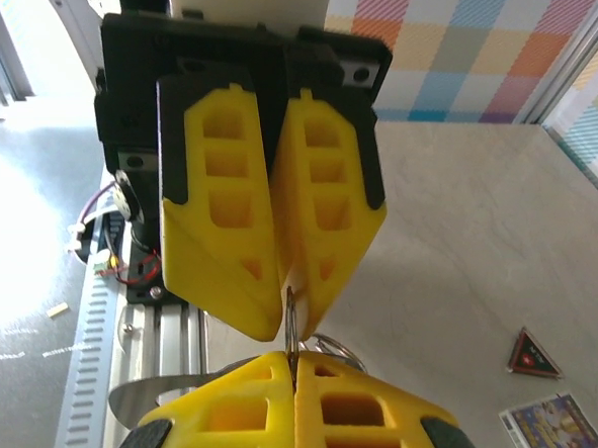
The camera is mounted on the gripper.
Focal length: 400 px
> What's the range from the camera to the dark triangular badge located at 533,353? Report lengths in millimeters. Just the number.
482
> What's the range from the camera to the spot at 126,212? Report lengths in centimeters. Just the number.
39.9
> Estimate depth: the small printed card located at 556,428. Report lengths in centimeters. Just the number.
41.8
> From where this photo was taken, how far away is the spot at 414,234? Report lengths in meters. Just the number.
0.587
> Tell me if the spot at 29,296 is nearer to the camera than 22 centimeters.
no
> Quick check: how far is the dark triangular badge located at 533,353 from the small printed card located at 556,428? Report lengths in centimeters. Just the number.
8.8
